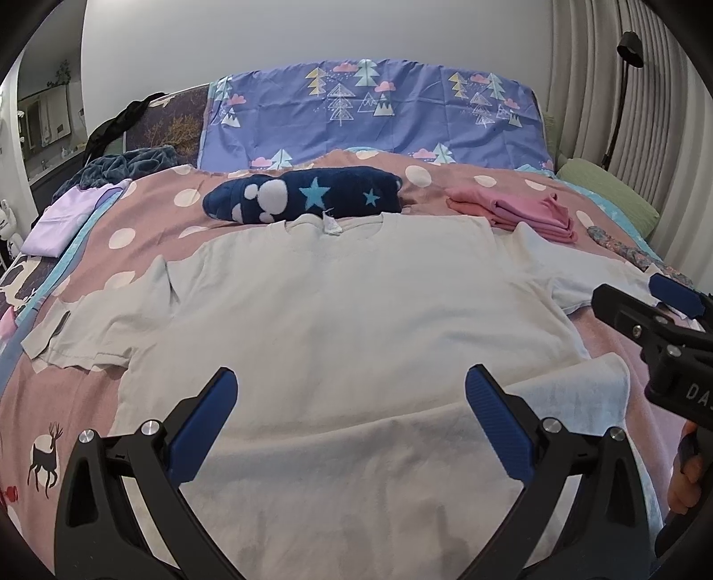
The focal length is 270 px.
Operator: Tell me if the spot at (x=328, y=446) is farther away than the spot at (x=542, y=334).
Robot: No
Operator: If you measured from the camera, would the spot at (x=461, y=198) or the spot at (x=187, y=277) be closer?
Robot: The spot at (x=187, y=277)
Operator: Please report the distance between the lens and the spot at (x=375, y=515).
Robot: 12.5 centimetres
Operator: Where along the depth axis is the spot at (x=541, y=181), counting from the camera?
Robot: 68.8 centimetres
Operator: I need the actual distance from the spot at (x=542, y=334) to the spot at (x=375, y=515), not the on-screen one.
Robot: 22.1 centimetres
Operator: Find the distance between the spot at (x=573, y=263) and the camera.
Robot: 31.0 centimetres
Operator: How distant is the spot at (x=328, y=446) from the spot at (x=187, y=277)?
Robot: 26.8 centimetres
